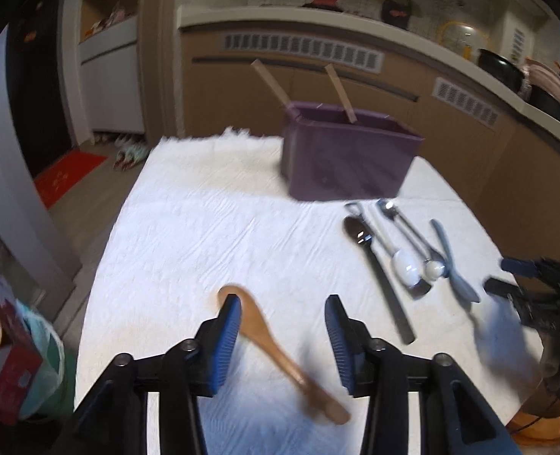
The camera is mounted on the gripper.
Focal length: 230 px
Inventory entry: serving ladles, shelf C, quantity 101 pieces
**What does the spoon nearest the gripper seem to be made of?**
Wood

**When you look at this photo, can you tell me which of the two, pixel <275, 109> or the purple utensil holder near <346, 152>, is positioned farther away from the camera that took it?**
Pixel <275, 109> sits farther back.

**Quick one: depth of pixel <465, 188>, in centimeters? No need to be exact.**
It's roughly 72 cm from the lens.

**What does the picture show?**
It shows robot grippers at a white-covered table with kitchen utensils and a purple bin.

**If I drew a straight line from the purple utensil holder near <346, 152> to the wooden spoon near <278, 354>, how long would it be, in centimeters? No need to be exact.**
They're about 22 cm apart.

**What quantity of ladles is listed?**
The listed quantity is 101 pieces.

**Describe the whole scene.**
A table with a white covering holds a wooden spoon, a group of other utensils and a dark purple bin with two sticks poking out. Black and blue gripper fingers reach in from the bottom, and another gripper is partly visible at the right. Behind the table are brown cabinets with a pale countertop, and a red mat lies on the floor to the left.

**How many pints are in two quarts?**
Four pints

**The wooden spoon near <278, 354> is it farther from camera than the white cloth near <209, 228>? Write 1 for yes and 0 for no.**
0

